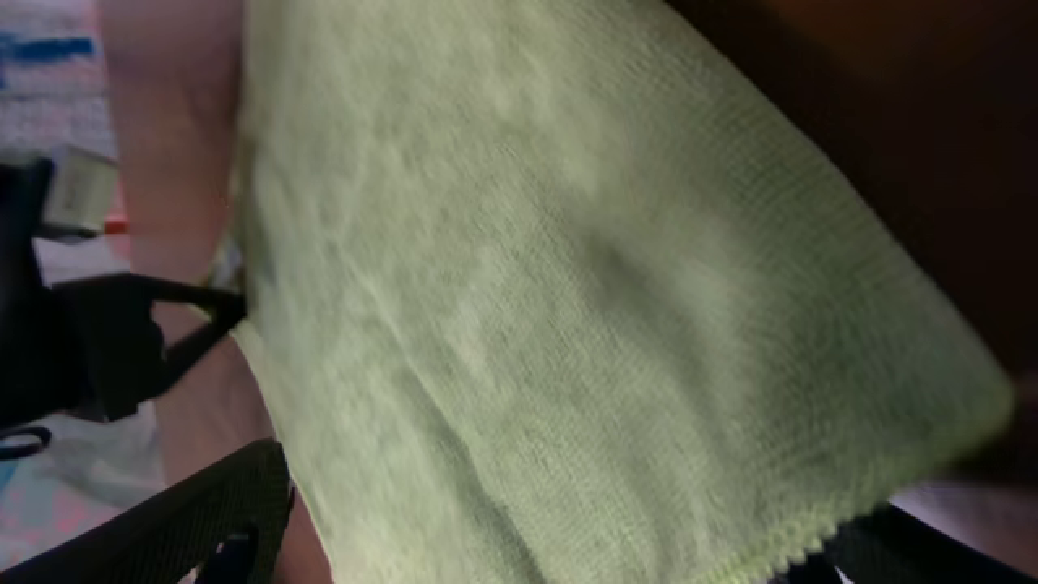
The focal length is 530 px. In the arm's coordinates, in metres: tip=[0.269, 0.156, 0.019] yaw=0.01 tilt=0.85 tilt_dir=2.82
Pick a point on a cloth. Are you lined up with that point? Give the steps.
Cloth: at (610, 351)
Going straight down, the gripper lands at: (616, 432)
Offset right in the image ≈ -0.003 m
Offset up in the image ≈ 0.017 m
Image right, in the arm's axes = (cos(yaw), sin(yaw)) = (cos(0.01), sin(0.01)) = (1.000, 0.010)
Image up, in the arm's axes = (-sin(yaw), cos(yaw)) = (-0.010, 1.000)
Move = offset right · image right + offset up · image up = -0.003 · (1.000, 0.010) + 0.017 · (-0.010, 1.000) = (-0.003, 0.017) m
Goal = tip + move = (0.269, 0.156) + (-0.003, 0.017) = (0.266, 0.173) m
Distance to move = √((-0.003)² + 0.017²) = 0.017 m
Lined up (within 0.02 m)? 0.017 < 0.02, so yes
